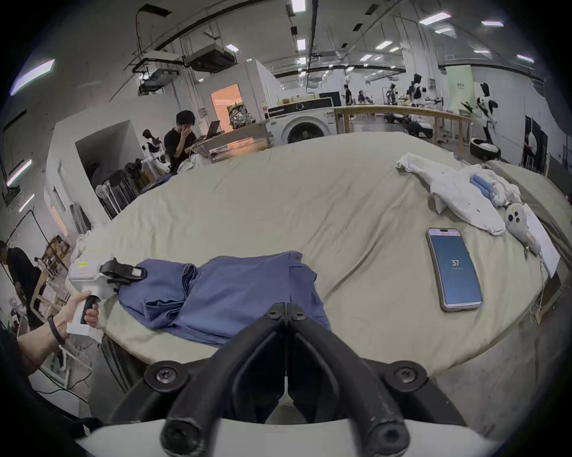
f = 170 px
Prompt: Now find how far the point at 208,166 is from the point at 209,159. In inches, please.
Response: 36.9 inches

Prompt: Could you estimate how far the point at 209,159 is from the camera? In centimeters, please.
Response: 179.9 centimeters

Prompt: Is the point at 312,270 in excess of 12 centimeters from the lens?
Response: yes

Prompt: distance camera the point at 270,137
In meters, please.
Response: 1.524 meters

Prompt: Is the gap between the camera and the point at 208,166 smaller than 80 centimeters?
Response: no

